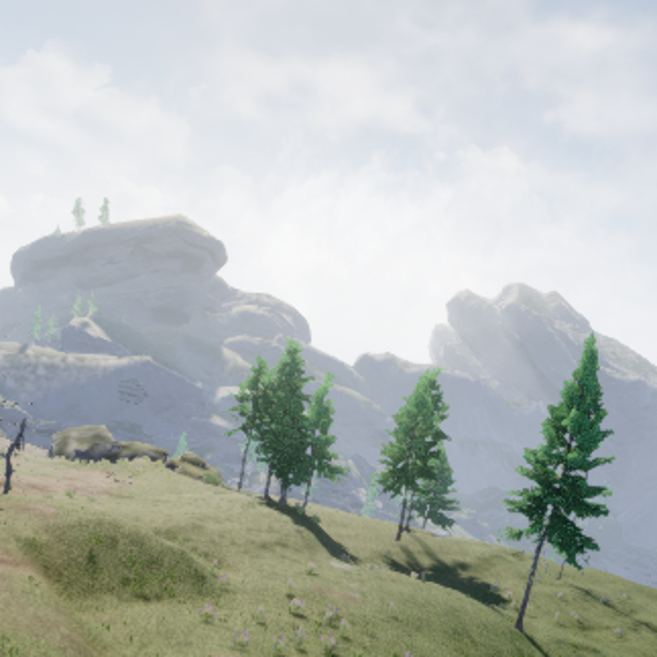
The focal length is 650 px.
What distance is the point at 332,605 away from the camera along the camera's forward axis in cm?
2765

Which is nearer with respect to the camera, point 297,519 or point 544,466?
point 544,466

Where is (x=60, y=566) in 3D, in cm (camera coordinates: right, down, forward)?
(-1028, 920, 2349)

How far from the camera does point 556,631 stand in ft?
114

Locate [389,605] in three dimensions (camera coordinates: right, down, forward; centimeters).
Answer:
(281, 1315, 2955)

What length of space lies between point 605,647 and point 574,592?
981 cm

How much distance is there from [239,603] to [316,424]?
21700mm

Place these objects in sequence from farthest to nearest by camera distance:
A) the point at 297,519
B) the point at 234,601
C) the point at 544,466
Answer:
1. the point at 297,519
2. the point at 544,466
3. the point at 234,601

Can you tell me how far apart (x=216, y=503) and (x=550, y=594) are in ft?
76.8

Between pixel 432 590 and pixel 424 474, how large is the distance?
14.3m

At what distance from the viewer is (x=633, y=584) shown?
49.6m

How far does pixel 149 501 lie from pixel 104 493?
7.82 m

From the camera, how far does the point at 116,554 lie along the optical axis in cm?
2572

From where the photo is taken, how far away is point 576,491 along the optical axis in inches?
1271

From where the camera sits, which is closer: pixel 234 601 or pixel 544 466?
pixel 234 601

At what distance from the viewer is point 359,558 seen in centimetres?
4343

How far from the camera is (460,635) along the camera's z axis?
29640mm

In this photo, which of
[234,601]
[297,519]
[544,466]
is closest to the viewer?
[234,601]

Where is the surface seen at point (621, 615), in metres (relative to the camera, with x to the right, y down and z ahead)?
(18.95, 18.92, 41.74)

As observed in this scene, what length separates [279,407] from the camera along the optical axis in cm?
5407

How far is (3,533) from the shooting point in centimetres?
2333

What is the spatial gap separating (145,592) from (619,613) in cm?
3274
